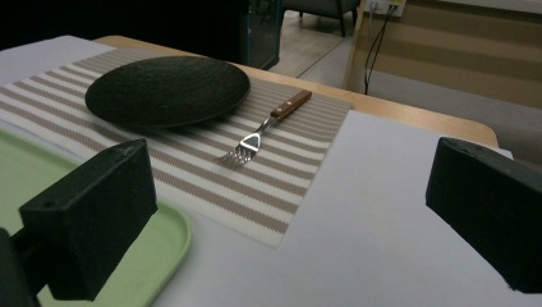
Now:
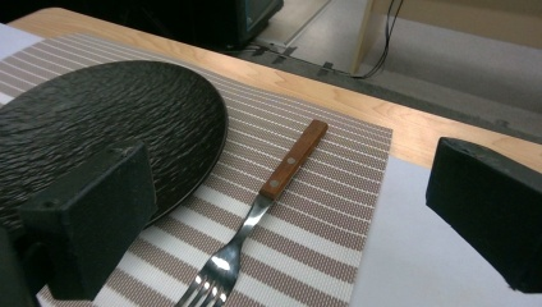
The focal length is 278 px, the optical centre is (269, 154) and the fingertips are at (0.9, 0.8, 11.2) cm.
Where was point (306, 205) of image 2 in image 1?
[298, 126]
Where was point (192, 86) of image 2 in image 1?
[226, 69]
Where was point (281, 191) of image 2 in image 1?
[283, 114]
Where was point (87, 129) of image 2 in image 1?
[158, 89]
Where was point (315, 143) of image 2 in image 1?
[303, 99]
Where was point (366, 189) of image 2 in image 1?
[333, 121]
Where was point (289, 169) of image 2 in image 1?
[288, 106]
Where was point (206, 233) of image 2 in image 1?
[237, 134]
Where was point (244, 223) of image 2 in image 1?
[264, 123]
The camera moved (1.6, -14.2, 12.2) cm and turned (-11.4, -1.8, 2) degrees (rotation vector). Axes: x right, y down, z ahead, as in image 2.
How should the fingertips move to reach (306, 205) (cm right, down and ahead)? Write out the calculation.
Same point in image 1: (298, 126)
Lens distortion: small
Without the rotation = (298, 126) rotated by (11.4, 1.8, -2) degrees = (306, 67)
Parallax in y = 67 - 205 = -138 px
Pixels from centre = 67 - 154 = -87 px
Depth = (focal length × move down - pixels from centre × move ahead) / parallax = (278 × (-14.2) - (-87) × 12.2) / (-138) = (-3947.6 - (-1061.4)) / (-138) = -2886.2 / (-138) = 20.9 cm
Right of the camera = (x - centre x) × depth / focal length = (306 - 269) × 20.9 / 278 = 2.8 cm
Down from the camera = (y - centre y) × depth / focal length = (205 - 154) × 20.9 / 278 = 3.8 cm
Offset = (right, down, depth) - fingertips = (2.8, 3.8, 20.9) - (0.9, 0.8, 11.2) = (1.9, 3.0, 9.7) cm
Between the fingers? no
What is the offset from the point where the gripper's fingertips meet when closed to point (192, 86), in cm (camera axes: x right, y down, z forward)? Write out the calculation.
Same point in image 1: (226, 69)
Lens distortion: small
Without the rotation = (226, 69) rotated by (11.4, 1.8, -2) degrees = (227, 6)
Parallax in y = 6 - 86 = -80 px
Pixels from centre = 6 - 154 = -148 px
Depth = (focal length × move down - pixels from centre × move ahead) / parallax = (278 × (-14.2) - (-148) × 12.2) / (-80) = (-3947.6 - (-1805.6)) / (-80) = -2142 / (-80) = 26.8 cm
Right of the camera = (x - centre x) × depth / focal length = (192 - 269) × 26.8 / 278 = -7.4 cm
Down from the camera = (y - centre y) × depth / focal length = (86 - 154) × 26.8 / 278 = -6.6 cm
Offset = (right, down, depth) - fingertips = (-7.4, -6.6, 26.8) - (0.9, 0.8, 11.2) = (-8.3, -7.4, 15.6) cm
Between the fingers? no
